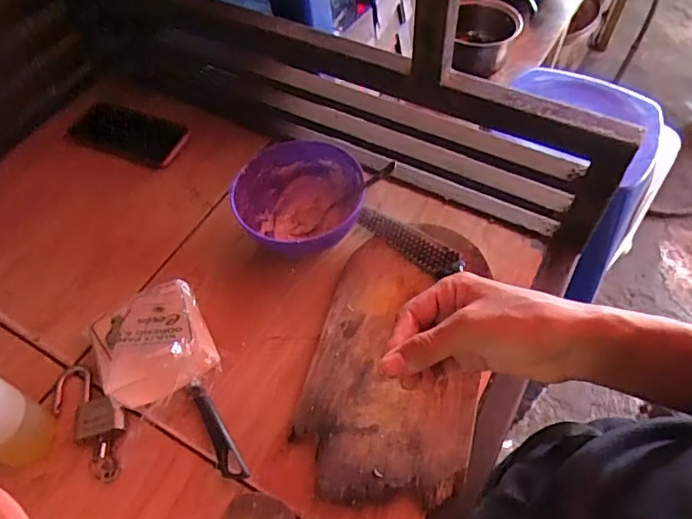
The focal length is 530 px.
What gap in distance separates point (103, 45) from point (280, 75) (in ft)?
1.037

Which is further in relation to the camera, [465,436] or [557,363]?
[465,436]

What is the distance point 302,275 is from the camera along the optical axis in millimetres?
628

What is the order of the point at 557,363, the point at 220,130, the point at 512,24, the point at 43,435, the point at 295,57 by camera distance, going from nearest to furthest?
the point at 557,363, the point at 43,435, the point at 295,57, the point at 220,130, the point at 512,24

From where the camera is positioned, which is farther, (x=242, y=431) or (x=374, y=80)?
(x=374, y=80)

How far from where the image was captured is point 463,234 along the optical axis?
63.8 cm

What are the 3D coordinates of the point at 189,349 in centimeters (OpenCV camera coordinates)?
(-15.7, 9.0, 53.5)

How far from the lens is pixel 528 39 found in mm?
1209

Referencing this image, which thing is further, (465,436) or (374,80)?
(374,80)

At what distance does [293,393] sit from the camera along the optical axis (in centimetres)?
54.2

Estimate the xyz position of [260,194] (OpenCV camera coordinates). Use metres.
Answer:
(-0.105, -0.079, 0.650)

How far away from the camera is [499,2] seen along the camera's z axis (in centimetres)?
119.8

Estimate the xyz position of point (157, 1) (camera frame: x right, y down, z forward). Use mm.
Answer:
(-243, -332, 684)

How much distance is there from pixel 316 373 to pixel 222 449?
0.115 m

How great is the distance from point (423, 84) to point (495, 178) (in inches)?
5.52

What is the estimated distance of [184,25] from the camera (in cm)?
67.6

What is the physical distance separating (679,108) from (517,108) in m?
2.075

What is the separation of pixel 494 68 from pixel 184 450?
1039mm

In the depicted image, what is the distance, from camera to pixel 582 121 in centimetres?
51.4

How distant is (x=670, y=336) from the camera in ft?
1.034

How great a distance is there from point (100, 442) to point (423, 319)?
1.187ft

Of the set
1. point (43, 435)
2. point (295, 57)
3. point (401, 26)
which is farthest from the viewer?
point (401, 26)

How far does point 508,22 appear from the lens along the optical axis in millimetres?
1160
